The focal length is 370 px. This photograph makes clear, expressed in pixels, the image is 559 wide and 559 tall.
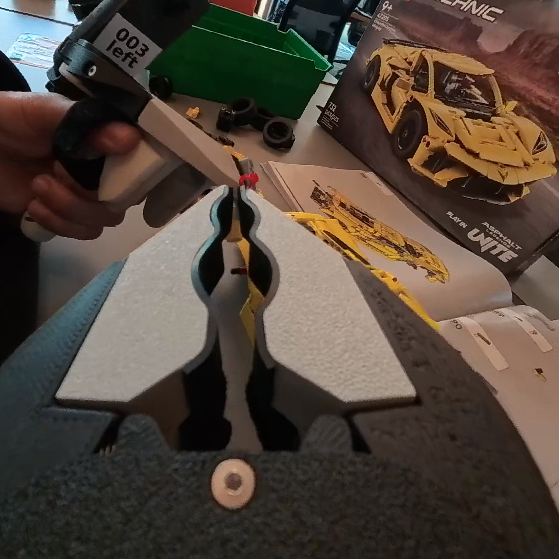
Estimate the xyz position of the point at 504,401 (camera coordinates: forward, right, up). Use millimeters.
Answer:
(326, 172, -90)

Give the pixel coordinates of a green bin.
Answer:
(243, 65)

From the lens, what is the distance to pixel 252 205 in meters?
0.117

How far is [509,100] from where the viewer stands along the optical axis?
0.439 m

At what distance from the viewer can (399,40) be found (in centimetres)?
51.3

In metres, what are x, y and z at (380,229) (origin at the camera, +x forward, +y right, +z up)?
(0.455, 0.118, 0.065)

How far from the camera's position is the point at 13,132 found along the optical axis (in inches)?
7.28

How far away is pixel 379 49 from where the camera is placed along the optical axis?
21.12 inches

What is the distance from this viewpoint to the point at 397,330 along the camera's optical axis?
8.2 centimetres

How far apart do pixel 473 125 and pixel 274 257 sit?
48.4 centimetres

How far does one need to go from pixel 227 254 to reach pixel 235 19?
0.558 meters

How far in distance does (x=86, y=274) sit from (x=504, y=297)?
412 mm

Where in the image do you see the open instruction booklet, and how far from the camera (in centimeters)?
(371,218), 46.8 centimeters

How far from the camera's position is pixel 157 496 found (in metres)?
0.051

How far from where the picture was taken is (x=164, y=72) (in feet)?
1.621

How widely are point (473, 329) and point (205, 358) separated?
345mm

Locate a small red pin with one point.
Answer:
(247, 181)
